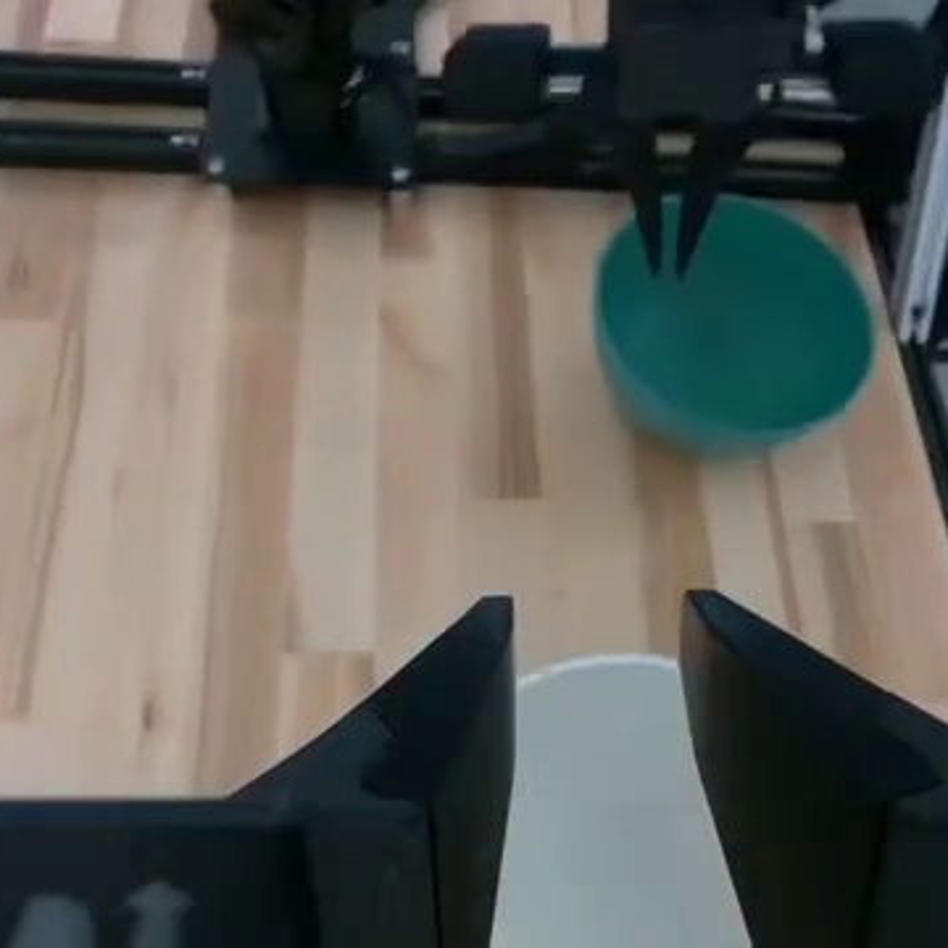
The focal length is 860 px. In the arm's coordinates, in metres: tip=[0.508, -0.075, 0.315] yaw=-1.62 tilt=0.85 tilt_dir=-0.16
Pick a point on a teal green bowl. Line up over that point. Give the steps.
Teal green bowl: at (738, 343)
Where the gripper would land: (453, 856)
Offset right in the image ≈ 0.154 m
Offset up in the image ≈ 0.275 m
Image right, in the arm's axes = (cos(yaw), sin(yaw)) = (cos(-1.62), sin(-1.62)) = (-0.049, -0.999)
Image up, in the arm's axes = (-sin(yaw), cos(yaw)) = (0.999, -0.049)
Move = offset right · image right + offset up · image up = 0.154 · (-0.049, -0.999) + 0.275 · (0.999, -0.049) = (0.267, -0.167) m
Target = tip + move = (0.508, -0.075) + (0.267, -0.167) = (0.775, -0.242) m
Length of the move = √(0.267² + (-0.167)²) = 0.315 m
Lined up already (within 0.02 m)? 0.315 ≥ 0.02, so no
